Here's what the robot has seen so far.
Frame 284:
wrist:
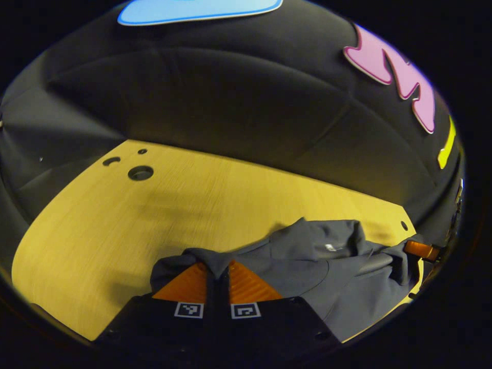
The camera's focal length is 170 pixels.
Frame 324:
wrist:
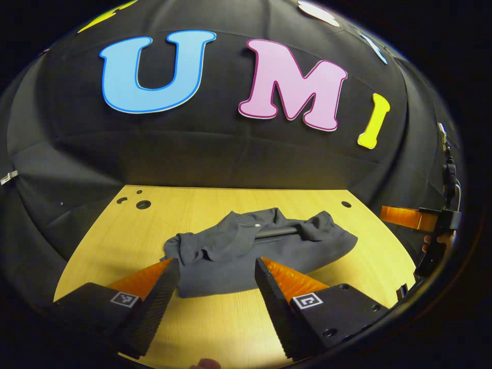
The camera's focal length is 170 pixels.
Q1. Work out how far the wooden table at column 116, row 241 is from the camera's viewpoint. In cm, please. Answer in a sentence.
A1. That's 31.2 cm.

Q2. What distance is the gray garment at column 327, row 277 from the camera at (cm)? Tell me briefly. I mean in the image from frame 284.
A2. 16.9 cm, roughly.

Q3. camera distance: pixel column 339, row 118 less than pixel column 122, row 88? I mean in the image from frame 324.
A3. no

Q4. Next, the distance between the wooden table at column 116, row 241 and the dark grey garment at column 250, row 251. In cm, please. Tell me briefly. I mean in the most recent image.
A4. approx 35.7 cm

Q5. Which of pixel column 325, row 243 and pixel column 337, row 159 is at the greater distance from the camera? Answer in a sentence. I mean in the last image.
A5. Pixel column 337, row 159 is the farther one.

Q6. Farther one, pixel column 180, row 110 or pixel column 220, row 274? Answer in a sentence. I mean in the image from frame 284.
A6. Pixel column 180, row 110 sits farther back.

